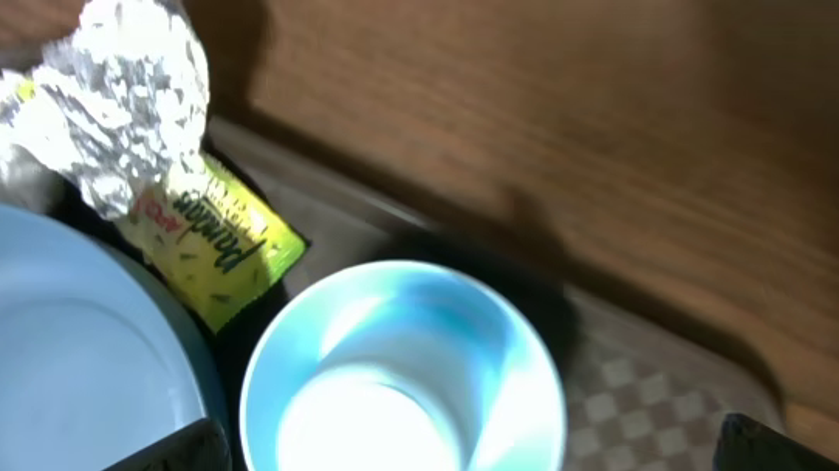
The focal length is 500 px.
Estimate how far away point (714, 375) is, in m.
0.218
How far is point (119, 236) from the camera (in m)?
0.233
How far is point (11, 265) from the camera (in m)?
0.226
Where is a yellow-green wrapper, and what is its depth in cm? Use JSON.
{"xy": [219, 242], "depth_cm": 22.6}
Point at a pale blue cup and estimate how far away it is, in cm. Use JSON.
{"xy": [404, 402], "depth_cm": 14.3}
